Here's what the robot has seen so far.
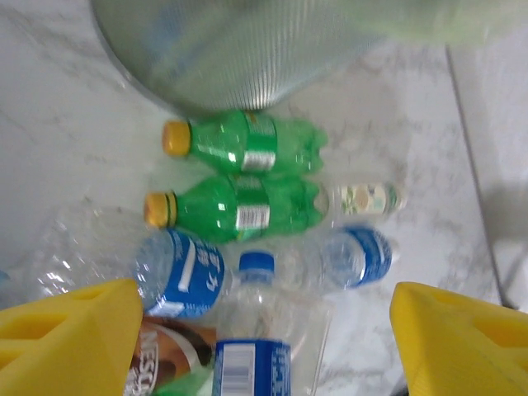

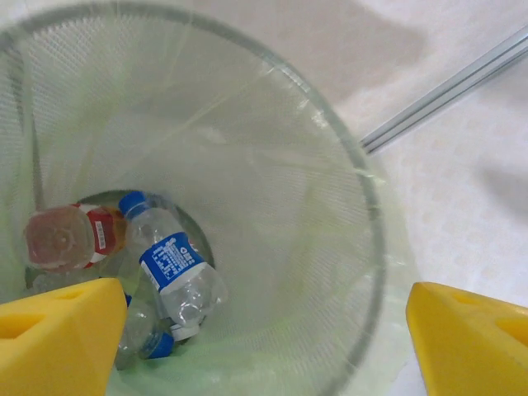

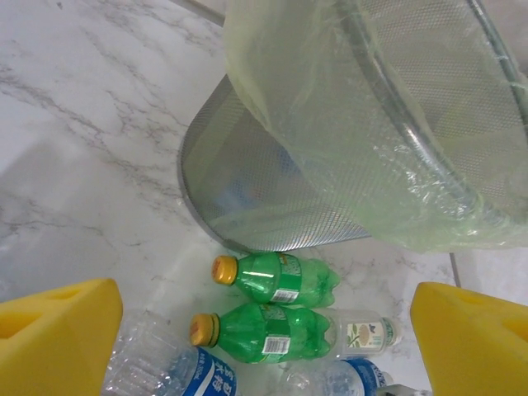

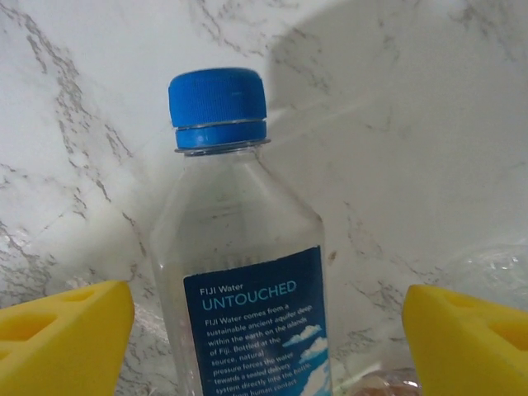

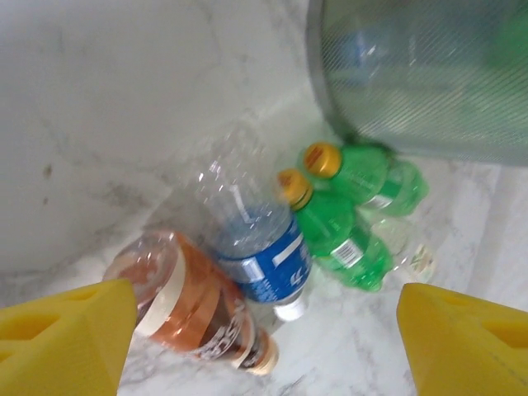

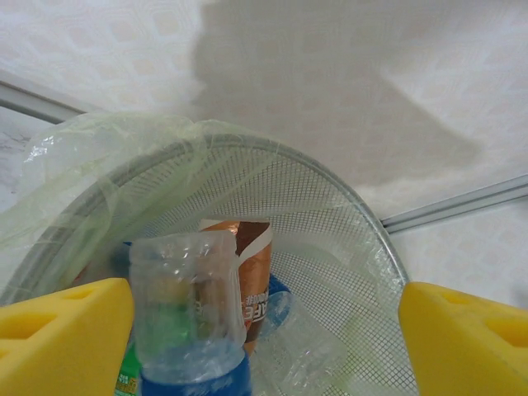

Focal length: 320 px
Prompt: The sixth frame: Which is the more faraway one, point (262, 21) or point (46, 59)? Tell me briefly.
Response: That's point (46, 59).

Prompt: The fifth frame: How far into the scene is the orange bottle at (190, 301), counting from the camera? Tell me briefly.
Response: I'd estimate 6.8 in.

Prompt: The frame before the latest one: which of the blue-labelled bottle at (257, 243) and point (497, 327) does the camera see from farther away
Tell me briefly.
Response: Looks like the blue-labelled bottle at (257, 243).

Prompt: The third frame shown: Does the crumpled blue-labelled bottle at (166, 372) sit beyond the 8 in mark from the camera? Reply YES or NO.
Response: YES

